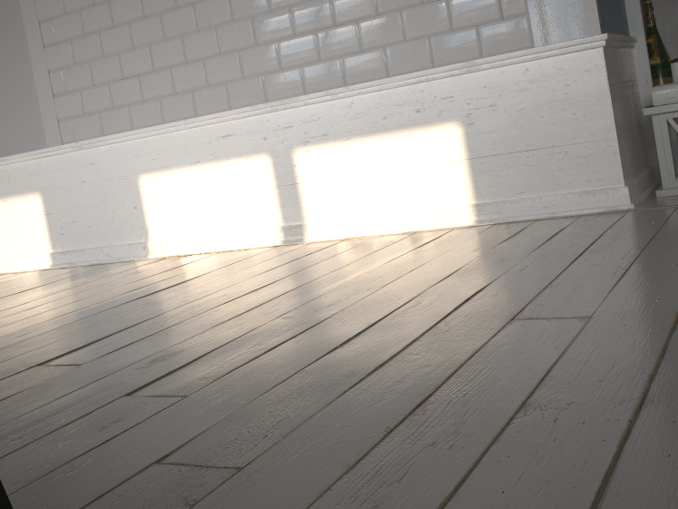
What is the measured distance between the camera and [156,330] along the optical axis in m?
2.11

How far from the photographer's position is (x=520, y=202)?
285cm

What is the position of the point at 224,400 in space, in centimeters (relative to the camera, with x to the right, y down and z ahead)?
(-19, 25, 142)

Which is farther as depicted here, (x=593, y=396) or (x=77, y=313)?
(x=77, y=313)

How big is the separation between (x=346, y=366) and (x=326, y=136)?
1.86 meters

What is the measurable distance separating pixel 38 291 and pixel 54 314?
74 cm

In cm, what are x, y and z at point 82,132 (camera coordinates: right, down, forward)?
(-122, -59, 385)

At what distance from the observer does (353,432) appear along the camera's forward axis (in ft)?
3.79

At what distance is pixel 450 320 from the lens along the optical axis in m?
1.66

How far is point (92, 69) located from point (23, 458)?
2.77 metres

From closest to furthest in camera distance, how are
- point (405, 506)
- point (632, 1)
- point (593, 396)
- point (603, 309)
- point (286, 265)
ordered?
point (405, 506)
point (593, 396)
point (603, 309)
point (286, 265)
point (632, 1)

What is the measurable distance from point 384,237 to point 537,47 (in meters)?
0.91

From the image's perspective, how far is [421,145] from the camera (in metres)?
3.01

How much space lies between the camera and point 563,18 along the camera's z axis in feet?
8.59

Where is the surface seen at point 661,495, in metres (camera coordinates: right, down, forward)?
(0.33, 0.24, 0.83)

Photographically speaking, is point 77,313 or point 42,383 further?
point 77,313

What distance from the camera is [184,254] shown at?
3.68m

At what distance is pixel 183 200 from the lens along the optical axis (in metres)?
3.66

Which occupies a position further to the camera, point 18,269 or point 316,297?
point 18,269

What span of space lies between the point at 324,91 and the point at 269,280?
37.3 inches

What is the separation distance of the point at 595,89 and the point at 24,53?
281 centimetres

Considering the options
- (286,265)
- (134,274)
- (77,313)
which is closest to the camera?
(77,313)

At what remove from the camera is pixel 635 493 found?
845 mm
